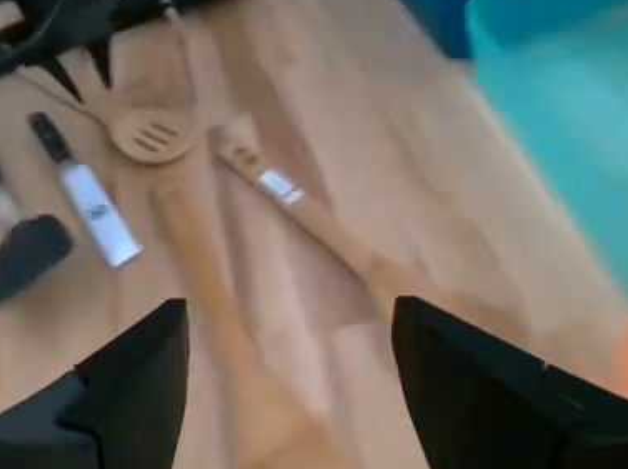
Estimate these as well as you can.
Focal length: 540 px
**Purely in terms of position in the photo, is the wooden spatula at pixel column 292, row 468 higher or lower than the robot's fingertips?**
In the photo, the wooden spatula at pixel column 292, row 468 appears lower than the robot's fingertips.

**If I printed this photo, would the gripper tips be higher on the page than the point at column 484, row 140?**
No.

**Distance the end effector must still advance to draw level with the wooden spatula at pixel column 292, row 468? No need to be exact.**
About 14 centimeters.

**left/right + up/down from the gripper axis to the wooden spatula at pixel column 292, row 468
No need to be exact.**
Right by 1 centimeter and down by 18 centimeters.

